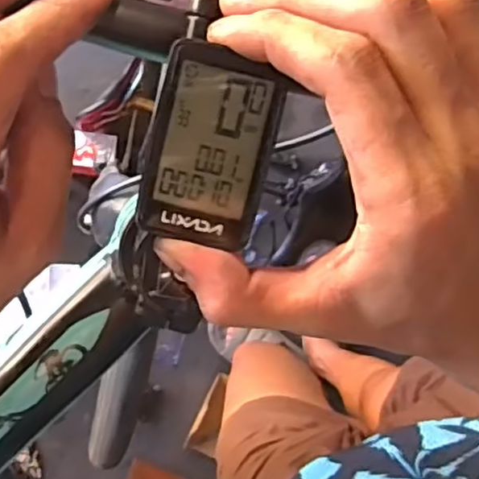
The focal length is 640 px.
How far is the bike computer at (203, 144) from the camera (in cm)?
21.0
